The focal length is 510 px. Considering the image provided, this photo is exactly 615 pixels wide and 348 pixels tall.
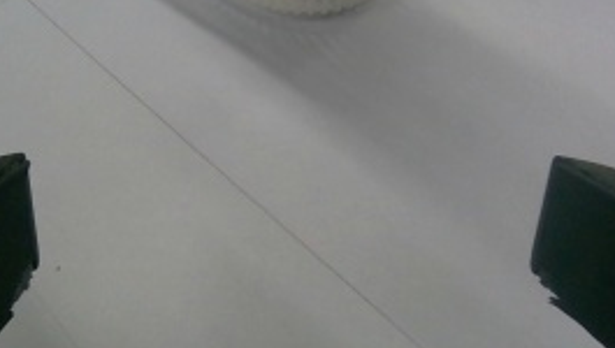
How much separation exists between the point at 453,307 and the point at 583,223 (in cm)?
12.3

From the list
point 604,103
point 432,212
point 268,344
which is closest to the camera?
point 268,344

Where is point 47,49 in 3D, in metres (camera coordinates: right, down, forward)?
(-0.141, -0.067, 0.254)

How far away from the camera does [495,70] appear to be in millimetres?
250

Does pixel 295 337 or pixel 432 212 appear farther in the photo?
pixel 432 212

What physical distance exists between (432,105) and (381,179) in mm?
46

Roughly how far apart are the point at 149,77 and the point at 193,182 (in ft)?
0.213

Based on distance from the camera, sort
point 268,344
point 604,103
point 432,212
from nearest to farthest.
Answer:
point 268,344 < point 432,212 < point 604,103

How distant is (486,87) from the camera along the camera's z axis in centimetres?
24.6

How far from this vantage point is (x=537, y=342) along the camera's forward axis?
199mm

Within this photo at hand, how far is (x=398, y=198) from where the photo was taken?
0.726ft

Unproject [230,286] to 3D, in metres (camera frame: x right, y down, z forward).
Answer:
(-0.031, 0.045, 0.203)

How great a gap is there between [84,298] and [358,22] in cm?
18.6

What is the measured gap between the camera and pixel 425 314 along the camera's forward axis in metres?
0.201

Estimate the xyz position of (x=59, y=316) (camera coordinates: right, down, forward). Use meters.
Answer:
(-0.100, 0.058, 0.195)

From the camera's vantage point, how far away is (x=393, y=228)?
0.215 meters

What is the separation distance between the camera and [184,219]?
0.704ft

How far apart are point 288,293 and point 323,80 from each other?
104mm

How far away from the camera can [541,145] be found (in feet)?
0.767

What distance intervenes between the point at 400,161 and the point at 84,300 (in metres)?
0.146

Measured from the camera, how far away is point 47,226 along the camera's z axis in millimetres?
211
